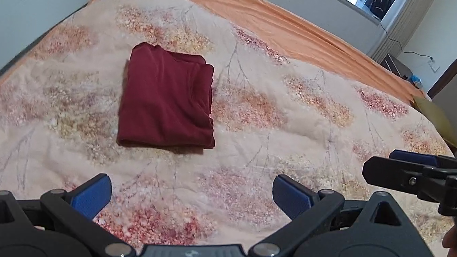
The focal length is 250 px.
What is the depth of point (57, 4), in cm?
159.3
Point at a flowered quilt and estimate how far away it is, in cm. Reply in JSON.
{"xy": [275, 124], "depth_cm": 64.6}
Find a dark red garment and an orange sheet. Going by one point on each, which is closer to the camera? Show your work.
Dark red garment: pixel (167, 99), depth ≈ 55.0 cm
Orange sheet: pixel (292, 22), depth ≈ 139.1 cm
Depths: 55.0 < 139.1
Closer to the camera: dark red garment
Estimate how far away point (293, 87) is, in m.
0.742
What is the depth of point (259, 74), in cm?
73.2
